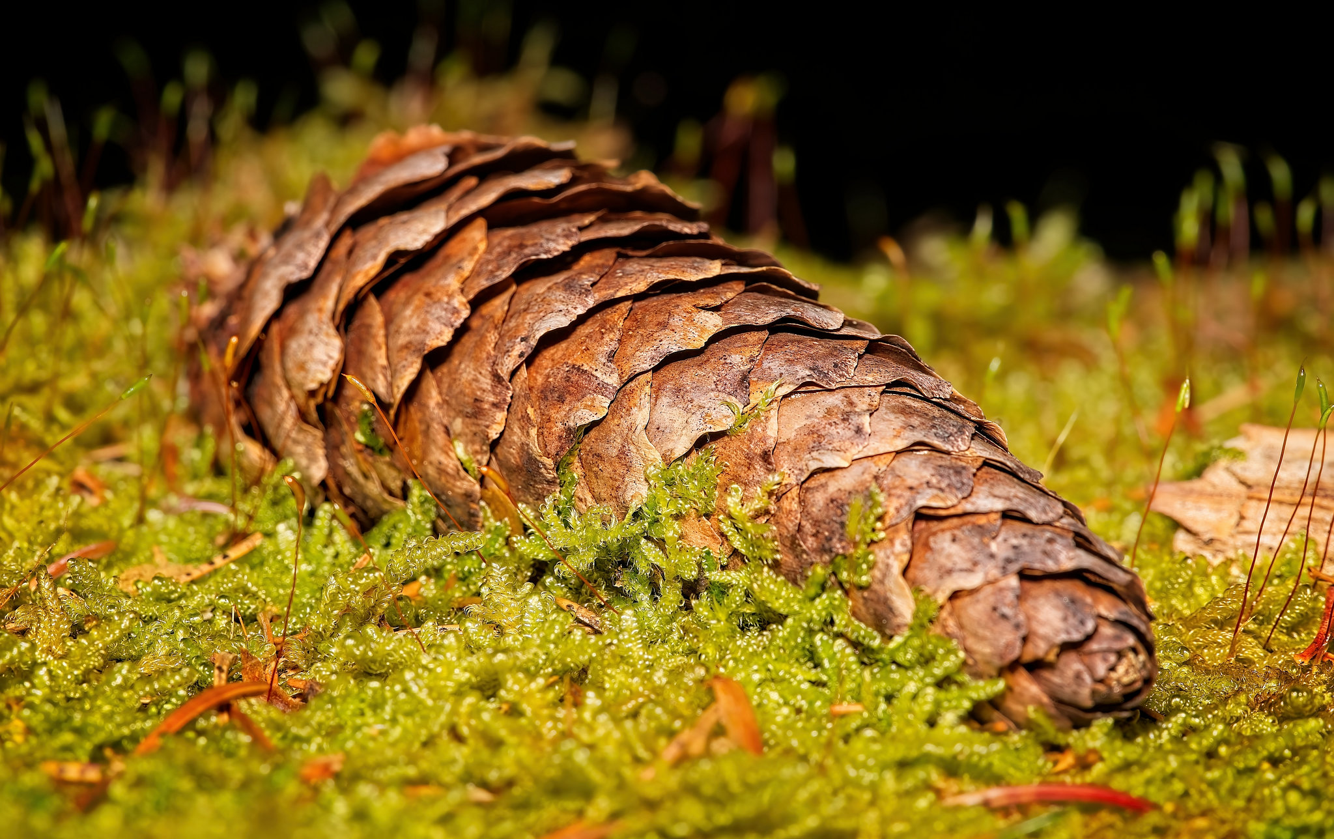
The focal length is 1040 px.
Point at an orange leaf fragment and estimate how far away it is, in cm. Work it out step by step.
Pixel: (1047, 795)
Opposite edges: (940, 800), (1151, 803)
Size in the image = sqrt((1151 - 940)**2 + (803 - 800)**2) = 211 px
Physical size ~ 1.8 cm
Distance from the camera = focal length * physical size / size in the image = 1040 * 1.8 / 211 = 8.9 cm
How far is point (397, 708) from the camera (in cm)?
9.2
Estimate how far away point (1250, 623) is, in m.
0.110
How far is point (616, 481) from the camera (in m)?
0.104
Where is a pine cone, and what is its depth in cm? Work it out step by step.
Pixel: (652, 380)
Opposite edges: (272, 247), (1146, 607)
Size in the image = sqrt((1146 - 272)**2 + (607 - 247)**2) = 945 px
Physical size ~ 9.9 cm
Distance from the camera = focal length * physical size / size in the image = 1040 * 9.9 / 945 = 10.9 cm
